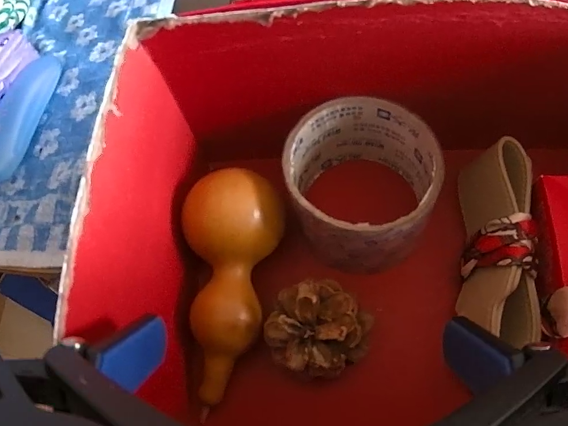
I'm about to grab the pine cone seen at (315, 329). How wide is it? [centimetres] About 5.0 centimetres.
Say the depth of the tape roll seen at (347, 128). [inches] About 9.7 inches.
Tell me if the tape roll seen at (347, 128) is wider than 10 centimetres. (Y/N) N.
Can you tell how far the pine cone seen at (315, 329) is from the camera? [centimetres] About 19.4 centimetres.
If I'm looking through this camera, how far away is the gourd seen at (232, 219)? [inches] About 8.3 inches.
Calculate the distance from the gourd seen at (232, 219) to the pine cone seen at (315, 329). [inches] About 2.6 inches.
